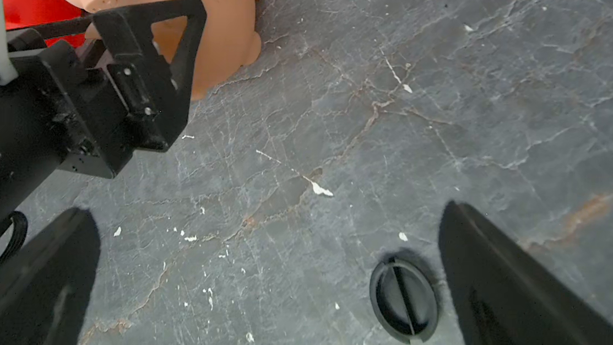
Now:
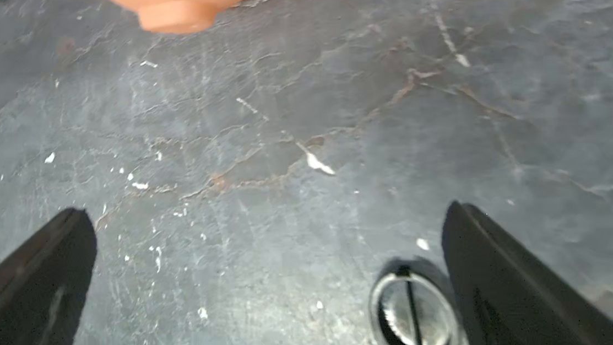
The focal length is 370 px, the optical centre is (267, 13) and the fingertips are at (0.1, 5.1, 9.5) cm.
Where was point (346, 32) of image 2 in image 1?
[326, 83]
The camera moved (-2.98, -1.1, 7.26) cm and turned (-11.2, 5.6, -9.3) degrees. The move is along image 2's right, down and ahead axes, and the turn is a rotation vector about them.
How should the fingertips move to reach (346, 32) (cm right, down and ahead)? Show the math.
Match in image 1: (326, 83)
Lens distortion: small
With the camera's turn undone = (326, 83) rotated by (11.2, -5.6, 9.3) degrees = (283, 15)
Shift in x = 283 - 346 = -63 px
Pixels from centre = 283 - 267 = 16 px
Depth = (focal length * move right - pixels from centre * move ahead) / shift = (370 * (-2.98) - 16 * 7.26) / (-63) = (-1102.6 - 116.16) / (-63) = -1218.76 / (-63) = 19.3 cm
Right of the camera = (x - centre x) * depth / focal length = (346 - 267) * 19.3 / 370 = 4.1 cm
Down from the camera = (y - centre y) * depth / focal length = (32 - 13) * 19.3 / 370 = 1.0 cm
Offset = (right, down, depth) - fingertips = (4.1, 1.0, 19.3) - (0.1, 5.1, 9.5) = (4.0, -4.1, 9.8) cm
Between the fingers? no
